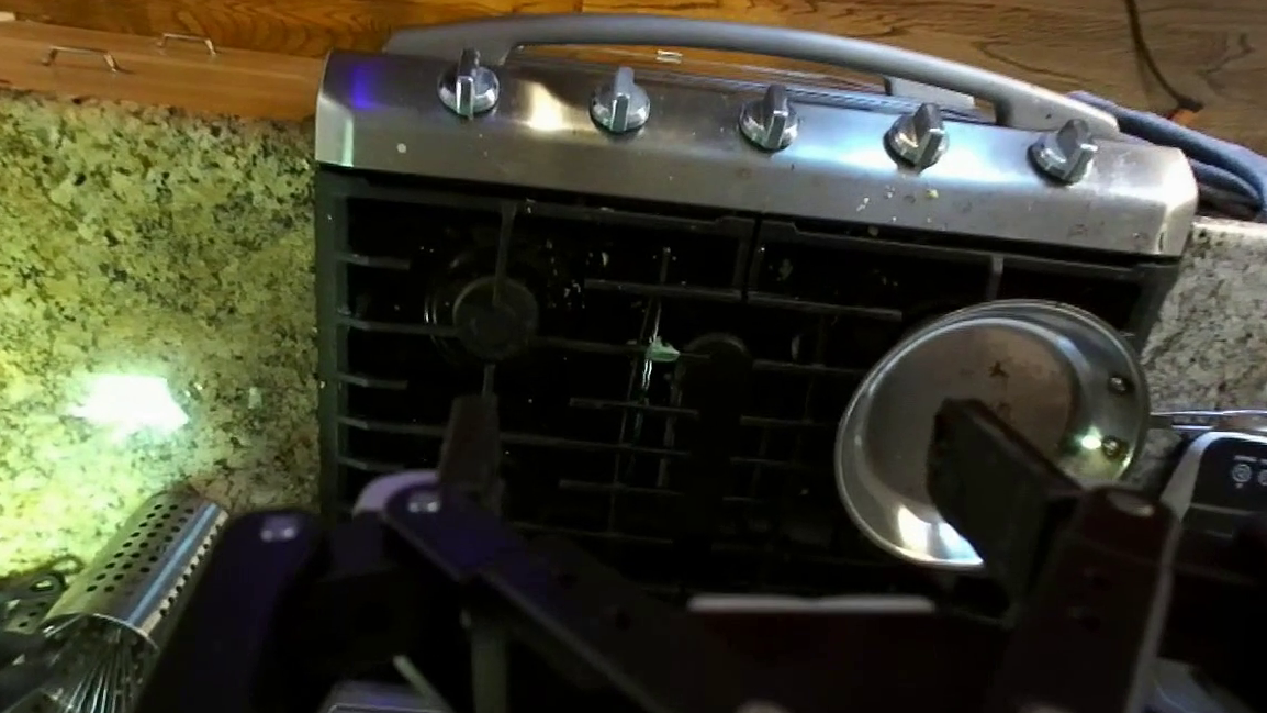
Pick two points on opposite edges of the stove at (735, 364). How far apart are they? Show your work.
Real span ≈ 54.7 cm
Edges: (714, 590), (768, 27)
Span in the image = √((768 - 714)² + (590 - 27)²) = 566 px
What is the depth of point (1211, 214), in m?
0.713
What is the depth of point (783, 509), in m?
0.795
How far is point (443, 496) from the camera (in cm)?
11.4
